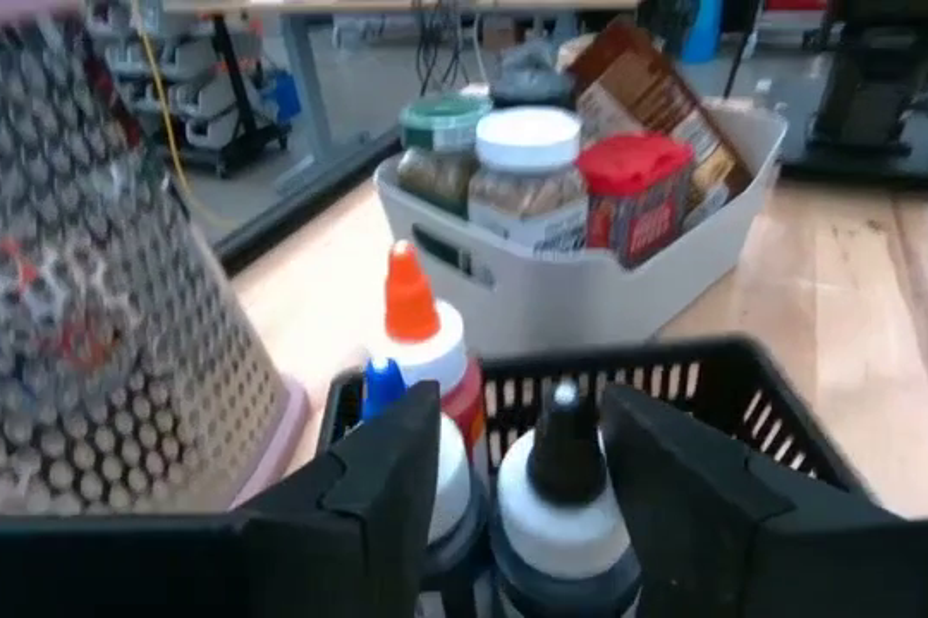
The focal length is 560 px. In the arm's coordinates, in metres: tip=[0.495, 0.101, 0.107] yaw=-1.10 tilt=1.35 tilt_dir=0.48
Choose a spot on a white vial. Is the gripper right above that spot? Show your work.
White vial: pixel (561, 498)
Spot straight below the gripper: (525, 449)
Error right in the picture ≈ 0.008 m
Error up in the picture ≈ -0.007 m
Picture right, in the arm's axes = (cos(yaw), sin(yaw)) = (cos(-1.10), sin(-1.10)) = (0.454, -0.891)
Picture up, in the arm's axes = (-sin(yaw), cos(yaw)) = (0.891, 0.454)
Move = error right × picture right + error up × picture up = 0.008 × (0.454, -0.891) + (-0.007) × (0.891, 0.454) = (-0.003, -0.010) m
New position = tip + move = (0.495, 0.101) + (-0.003, -0.010) = (0.492, 0.091) m
Length of the move = √((-0.003)² + (-0.010)²) = 0.010 m
Lined up (within 0.02 m)? 0.010 < 0.02, so yes
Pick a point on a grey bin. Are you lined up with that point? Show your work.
Grey bin: pixel (540, 273)
Spot straight below the gripper: (525, 449)
Error right in the picture ≈ 0.014 m
Error up in the picture ≈ 0.109 m
Picture right, in the arm's axes = (cos(yaw), sin(yaw)) = (cos(-1.10), sin(-1.10)) = (0.454, -0.891)
Picture up, in the arm's axes = (-sin(yaw), cos(yaw)) = (0.891, 0.454)
Move = error right × picture right + error up × picture up = 0.014 × (0.454, -0.891) + 0.109 × (0.891, 0.454) = (0.103, 0.037) m
New position = tip + move = (0.495, 0.101) + (0.103, 0.037) = (0.598, 0.138) m
Length of the move = √(0.103² + 0.037²) = 0.109 m
Lined up (within 0.02 m)? 0.109 ≥ 0.02, so no
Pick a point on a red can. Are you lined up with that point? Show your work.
Red can: pixel (633, 189)
Spot straight below the gripper: (525, 449)
Error right in the picture ≈ 0.061 m
Error up in the picture ≈ 0.159 m
Picture right, in the arm's axes = (cos(yaw), sin(yaw)) = (cos(-1.10), sin(-1.10)) = (0.454, -0.891)
Picture up, in the arm's axes = (-sin(yaw), cos(yaw)) = (0.891, 0.454)
Move = error right × picture right + error up × picture up = 0.061 × (0.454, -0.891) + 0.159 × (0.891, 0.454) = (0.169, 0.018) m
New position = tip + move = (0.495, 0.101) + (0.169, 0.018) = (0.664, 0.119) m
Length of the move = √(0.169² + 0.018²) = 0.170 m
Lined up (within 0.02 m)? 0.170 ≥ 0.02, so no
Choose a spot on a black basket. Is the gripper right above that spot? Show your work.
Black basket: pixel (744, 399)
Spot straight below the gripper: (525, 449)
Error right in the picture ≈ 0.083 m
Error up in the picture ≈ 0.069 m
Picture right, in the arm's axes = (cos(yaw), sin(yaw)) = (cos(-1.10), sin(-1.10)) = (0.454, -0.891)
Picture up, in the arm's axes = (-sin(yaw), cos(yaw)) = (0.891, 0.454)
Move = error right × picture right + error up × picture up = 0.083 × (0.454, -0.891) + 0.069 × (0.891, 0.454) = (0.099, -0.043) m
New position = tip + move = (0.495, 0.101) + (0.099, -0.043) = (0.594, 0.058) m
Length of the move = √(0.099² + (-0.043)²) = 0.108 m
Lined up (within 0.02 m)? 0.108 ≥ 0.02, so no
